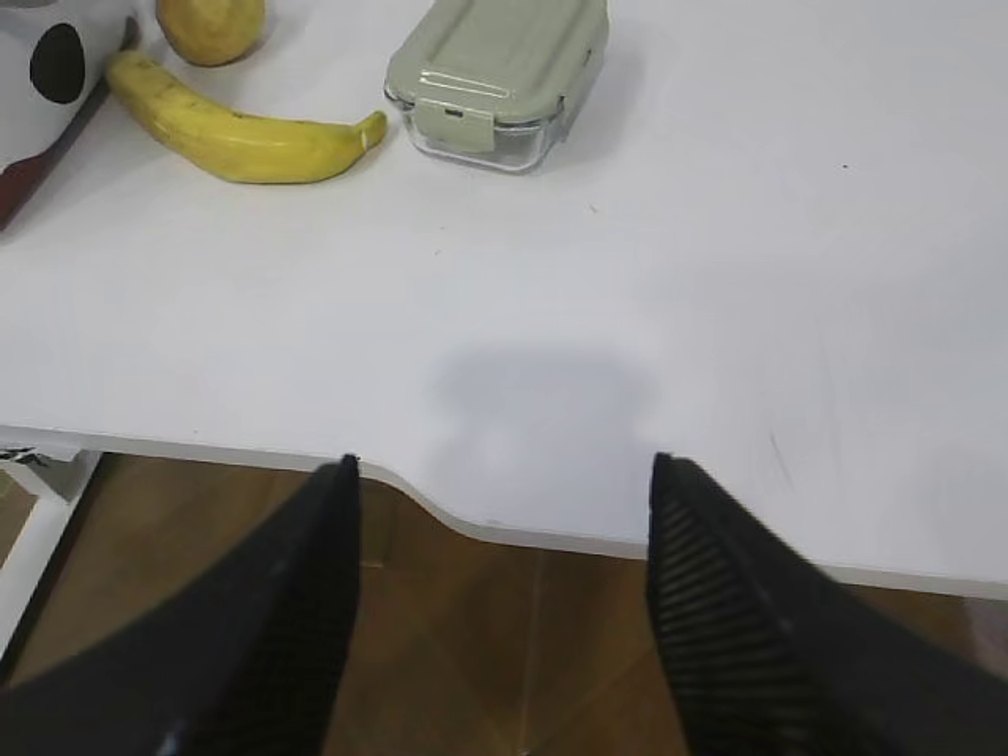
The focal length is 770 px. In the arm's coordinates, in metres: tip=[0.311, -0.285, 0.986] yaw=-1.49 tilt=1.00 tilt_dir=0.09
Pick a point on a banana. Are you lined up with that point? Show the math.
Banana: pixel (238, 136)
Where the gripper would land if it went straight down: (499, 711)
Error right in the picture ≈ -0.143 m
Error up in the picture ≈ 0.295 m
Picture right, in the arm's axes = (cos(yaw), sin(yaw)) = (cos(-1.49), sin(-1.49)) = (0.081, -0.997)
Picture up, in the arm's axes = (-sin(yaw), cos(yaw)) = (0.997, 0.081)
Move = error right · picture right + error up · picture up = -0.143 · (0.081, -0.997) + 0.295 · (0.997, 0.081) = (0.283, 0.166) m
Target = tip + move = (0.311, -0.285) + (0.283, 0.166) = (0.594, -0.119) m
Length of the move = √(0.283² + 0.166²) = 0.328 m
Lined up (within 0.02 m)? 0.328 ≥ 0.02, so no
